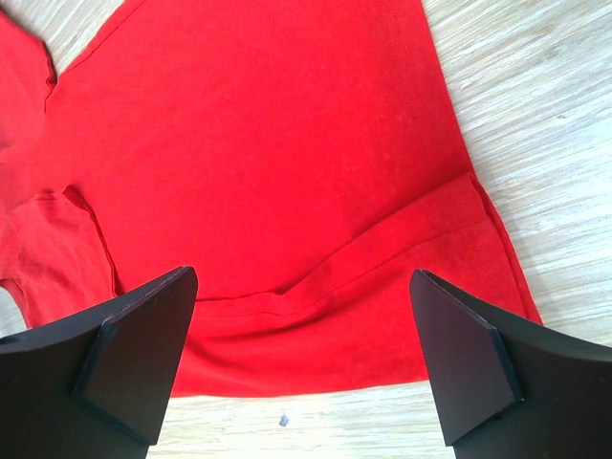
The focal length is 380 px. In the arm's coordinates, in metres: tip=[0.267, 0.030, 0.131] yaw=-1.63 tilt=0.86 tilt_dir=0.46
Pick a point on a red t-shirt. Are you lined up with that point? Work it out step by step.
Red t-shirt: at (269, 145)
Where the gripper would land, going straight down: (389, 234)
Error right in the picture ≈ -0.096 m
Error up in the picture ≈ 0.058 m
Picture right, in the arm's axes = (cos(yaw), sin(yaw)) = (cos(-1.63), sin(-1.63)) = (-0.059, -0.998)
Picture up, in the arm's axes = (-sin(yaw), cos(yaw)) = (0.998, -0.059)
Move = error right × picture right + error up × picture up = -0.096 × (-0.059, -0.998) + 0.058 × (0.998, -0.059) = (0.064, 0.092) m
Goal = tip + move = (0.267, 0.030) + (0.064, 0.092) = (0.331, 0.122) m
Length of the move = √(0.064² + 0.092²) = 0.112 m
Lined up (within 0.02 m)? 0.112 ≥ 0.02, so no
